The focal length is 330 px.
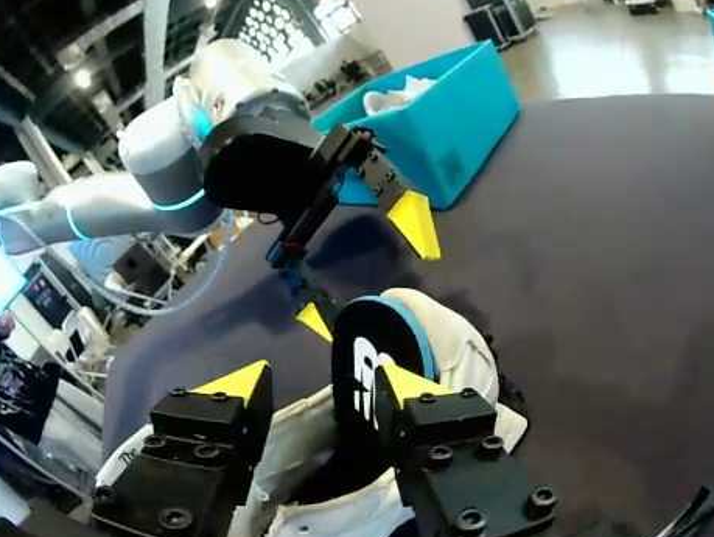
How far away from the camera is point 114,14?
2.98 meters

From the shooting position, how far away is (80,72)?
136.66 inches

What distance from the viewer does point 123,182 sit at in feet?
1.11

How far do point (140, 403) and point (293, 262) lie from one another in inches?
17.04

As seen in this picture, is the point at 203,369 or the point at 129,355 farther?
the point at 129,355

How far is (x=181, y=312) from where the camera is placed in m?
0.65

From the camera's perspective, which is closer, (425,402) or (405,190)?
(425,402)

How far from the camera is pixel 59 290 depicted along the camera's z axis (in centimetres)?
309.5

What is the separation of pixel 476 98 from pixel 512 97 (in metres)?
0.13

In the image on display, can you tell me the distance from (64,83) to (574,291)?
6967mm

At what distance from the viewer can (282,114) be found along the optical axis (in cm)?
25.5

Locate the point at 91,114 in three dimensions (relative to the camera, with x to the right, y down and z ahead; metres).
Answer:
(-5.693, -3.260, 4.730)

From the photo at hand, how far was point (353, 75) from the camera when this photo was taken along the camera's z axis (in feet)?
19.58

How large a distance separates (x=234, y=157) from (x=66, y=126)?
7705mm

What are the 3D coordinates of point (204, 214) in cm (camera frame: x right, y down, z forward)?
(-18.3, -6.4, 36.1)

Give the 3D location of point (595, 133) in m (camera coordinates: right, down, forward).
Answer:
(0.335, -0.175, 0.335)

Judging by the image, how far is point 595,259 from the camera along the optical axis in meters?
0.23

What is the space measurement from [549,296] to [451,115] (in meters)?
0.26

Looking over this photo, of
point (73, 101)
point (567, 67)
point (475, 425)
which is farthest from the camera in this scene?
point (73, 101)

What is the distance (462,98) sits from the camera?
38.7cm

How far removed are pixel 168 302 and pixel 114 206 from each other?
0.46 metres

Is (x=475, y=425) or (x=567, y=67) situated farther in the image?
(x=567, y=67)

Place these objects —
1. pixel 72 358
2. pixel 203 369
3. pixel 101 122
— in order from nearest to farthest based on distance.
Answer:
pixel 203 369, pixel 72 358, pixel 101 122
